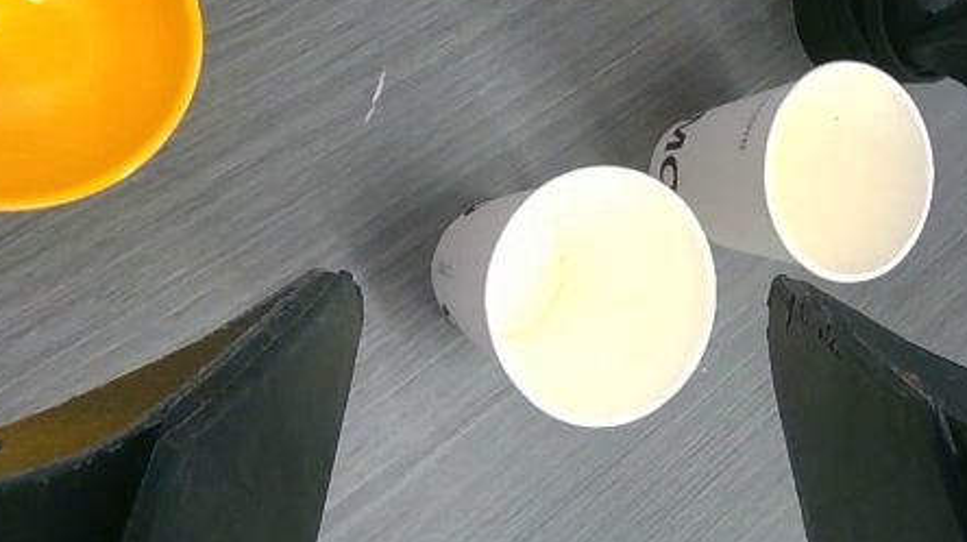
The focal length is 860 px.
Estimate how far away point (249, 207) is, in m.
0.34
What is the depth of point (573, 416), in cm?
28.4
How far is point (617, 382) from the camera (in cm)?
30.8
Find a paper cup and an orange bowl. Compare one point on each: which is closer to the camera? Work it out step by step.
Paper cup: at (811, 173), depth ≈ 38.1 cm
Orange bowl: at (42, 27), depth ≈ 29.8 cm
Compare the depths: 29.8 < 38.1
Answer: orange bowl
